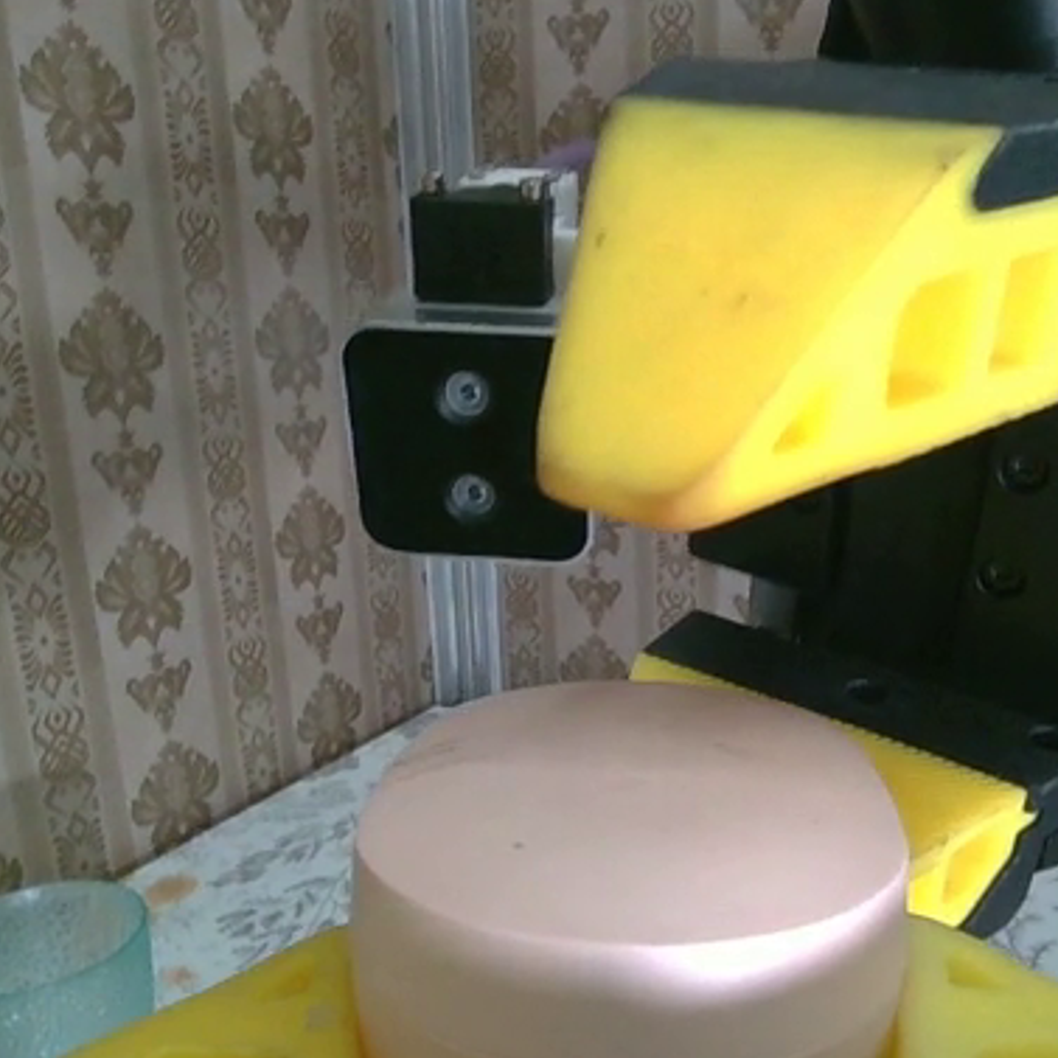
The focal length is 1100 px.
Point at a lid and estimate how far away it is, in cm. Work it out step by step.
Pixel: (627, 882)
Opposite edges: (357, 881), (905, 881)
Size in pixels = 905 - 357 = 548 px
True size: about 3.4 cm
Distance from the camera = focal length * true size / size in pixels = 1100 * 3.4 / 548 = 6.8 cm
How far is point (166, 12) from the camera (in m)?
0.622
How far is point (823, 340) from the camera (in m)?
0.077
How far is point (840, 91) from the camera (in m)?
0.092
